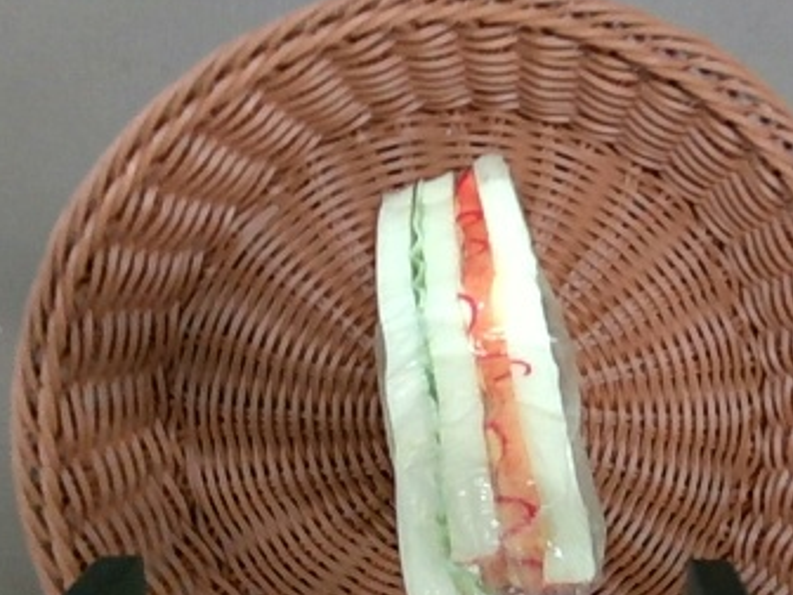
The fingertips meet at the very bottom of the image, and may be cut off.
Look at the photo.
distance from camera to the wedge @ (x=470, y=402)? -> 24.8 cm
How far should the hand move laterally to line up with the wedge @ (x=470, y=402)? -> right by 0.7 cm
